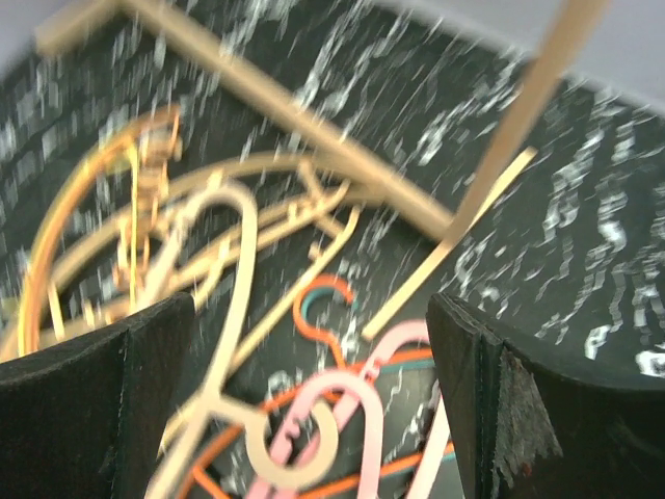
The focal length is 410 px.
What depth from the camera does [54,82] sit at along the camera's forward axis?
552mm

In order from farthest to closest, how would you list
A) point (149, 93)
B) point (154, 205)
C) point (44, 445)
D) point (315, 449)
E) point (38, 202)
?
point (149, 93) → point (38, 202) → point (154, 205) → point (315, 449) → point (44, 445)

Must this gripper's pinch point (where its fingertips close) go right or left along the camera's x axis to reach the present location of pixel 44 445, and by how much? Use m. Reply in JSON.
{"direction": "left", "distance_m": 0.040}

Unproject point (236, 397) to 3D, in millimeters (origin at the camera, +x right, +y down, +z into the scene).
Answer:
(-95, 141, 400)

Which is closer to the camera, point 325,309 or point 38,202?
point 325,309

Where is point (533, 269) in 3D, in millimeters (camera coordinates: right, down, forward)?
(209, 17, 425)

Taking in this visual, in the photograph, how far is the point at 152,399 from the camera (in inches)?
4.38

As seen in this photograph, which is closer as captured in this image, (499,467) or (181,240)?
(499,467)

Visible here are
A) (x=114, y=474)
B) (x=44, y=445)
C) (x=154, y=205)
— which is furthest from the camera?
(x=154, y=205)

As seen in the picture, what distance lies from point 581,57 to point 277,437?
543 millimetres

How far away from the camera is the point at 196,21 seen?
57.4cm

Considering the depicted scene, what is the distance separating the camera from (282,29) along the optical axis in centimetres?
56.0

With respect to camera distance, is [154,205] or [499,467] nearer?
[499,467]

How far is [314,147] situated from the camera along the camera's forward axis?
1.578ft

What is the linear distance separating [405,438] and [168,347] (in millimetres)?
315

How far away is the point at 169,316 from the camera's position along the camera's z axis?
0.124 meters

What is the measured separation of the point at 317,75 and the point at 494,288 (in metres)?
0.343

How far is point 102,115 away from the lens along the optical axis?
527 millimetres

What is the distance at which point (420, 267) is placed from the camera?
0.408 metres

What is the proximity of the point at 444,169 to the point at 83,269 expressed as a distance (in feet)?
1.392

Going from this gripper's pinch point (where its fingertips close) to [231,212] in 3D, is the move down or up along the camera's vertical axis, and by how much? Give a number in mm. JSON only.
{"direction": "up", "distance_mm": 63}

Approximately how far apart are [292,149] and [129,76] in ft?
0.852

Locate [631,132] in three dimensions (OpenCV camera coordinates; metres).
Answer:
(0.349, -0.142, 0.474)

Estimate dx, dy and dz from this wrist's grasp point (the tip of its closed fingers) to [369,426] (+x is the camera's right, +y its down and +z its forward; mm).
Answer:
(39, 131, 199)

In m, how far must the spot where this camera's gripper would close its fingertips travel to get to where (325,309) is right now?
0.278

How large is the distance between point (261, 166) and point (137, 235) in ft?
0.519

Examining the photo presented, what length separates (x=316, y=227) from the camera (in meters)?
0.455
